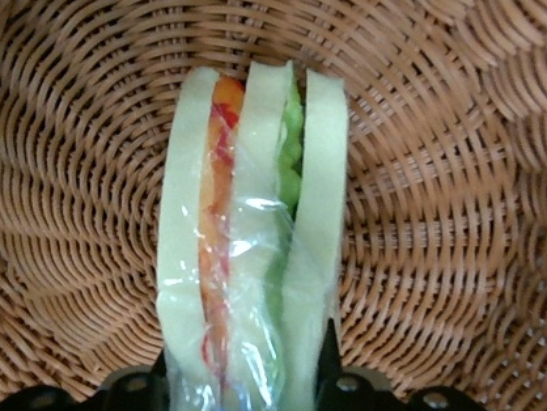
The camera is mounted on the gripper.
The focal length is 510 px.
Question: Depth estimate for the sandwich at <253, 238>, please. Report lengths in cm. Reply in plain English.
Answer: The sandwich at <253, 238> sits 13.0 centimetres from the camera.

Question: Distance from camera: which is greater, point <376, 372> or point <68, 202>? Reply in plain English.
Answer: Ranking point <376, 372> and point <68, 202> by depth, the farther comes out as point <68, 202>.

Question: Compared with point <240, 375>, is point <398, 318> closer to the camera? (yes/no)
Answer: No.

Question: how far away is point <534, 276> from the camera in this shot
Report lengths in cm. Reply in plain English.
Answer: Point <534, 276> lies at roughly 17.5 centimetres from the camera.

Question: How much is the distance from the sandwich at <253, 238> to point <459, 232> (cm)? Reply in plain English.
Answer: A straight line from the sandwich at <253, 238> to point <459, 232> would be 8.6 centimetres long.

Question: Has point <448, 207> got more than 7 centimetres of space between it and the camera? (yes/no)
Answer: Yes.

